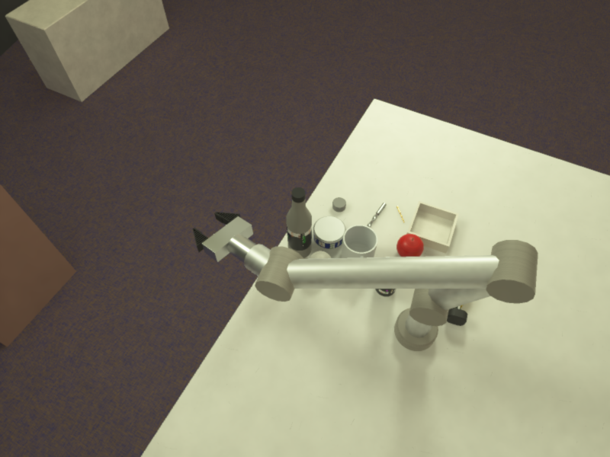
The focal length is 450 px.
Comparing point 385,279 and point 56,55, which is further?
point 56,55

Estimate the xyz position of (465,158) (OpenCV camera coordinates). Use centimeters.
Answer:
(47.5, -20.7, 133.6)

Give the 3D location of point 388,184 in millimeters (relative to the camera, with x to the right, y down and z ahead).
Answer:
(237, -125, 1281)

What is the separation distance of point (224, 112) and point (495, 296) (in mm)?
2198

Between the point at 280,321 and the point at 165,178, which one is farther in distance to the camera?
the point at 165,178

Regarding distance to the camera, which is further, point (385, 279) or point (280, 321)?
point (280, 321)

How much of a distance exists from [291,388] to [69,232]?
1658 millimetres

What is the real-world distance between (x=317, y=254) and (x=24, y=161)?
2.079m

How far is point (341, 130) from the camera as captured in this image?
8.353 ft

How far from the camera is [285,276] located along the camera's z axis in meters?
0.807

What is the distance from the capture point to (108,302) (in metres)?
1.955

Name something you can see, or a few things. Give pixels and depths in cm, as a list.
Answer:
- mug (359, 242): 116.7 cm
- can (329, 232): 114.8 cm
- charger (457, 316): 101.2 cm
- cylinder (338, 204): 121.6 cm

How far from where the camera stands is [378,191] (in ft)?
4.158

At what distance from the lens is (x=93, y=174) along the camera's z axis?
7.768 ft

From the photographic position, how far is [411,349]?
1.004 m

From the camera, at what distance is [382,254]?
3.780 ft

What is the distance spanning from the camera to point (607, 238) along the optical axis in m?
1.176

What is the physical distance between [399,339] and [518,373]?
0.262 metres
